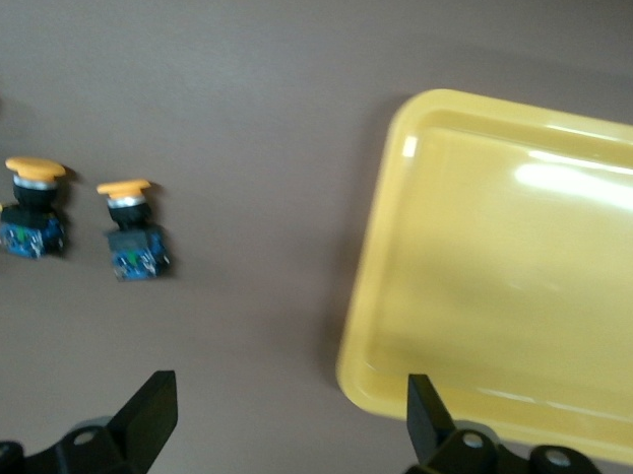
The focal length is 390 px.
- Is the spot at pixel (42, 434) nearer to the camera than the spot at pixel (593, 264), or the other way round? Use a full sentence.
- Between the spot at pixel (593, 264) and the spot at pixel (42, 434), the lens is nearest to the spot at pixel (593, 264).
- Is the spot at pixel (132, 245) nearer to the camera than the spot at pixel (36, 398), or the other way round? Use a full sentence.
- Between the spot at pixel (36, 398) and the spot at pixel (132, 245), the lens is nearest to the spot at pixel (132, 245).
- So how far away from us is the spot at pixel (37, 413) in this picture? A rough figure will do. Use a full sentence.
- Seen from the camera, the spot at pixel (37, 413) lies at a depth of 380mm.
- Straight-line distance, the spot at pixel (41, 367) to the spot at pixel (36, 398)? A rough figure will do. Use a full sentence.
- A straight line from the spot at pixel (41, 367) to the spot at pixel (36, 398) would be 33mm long.
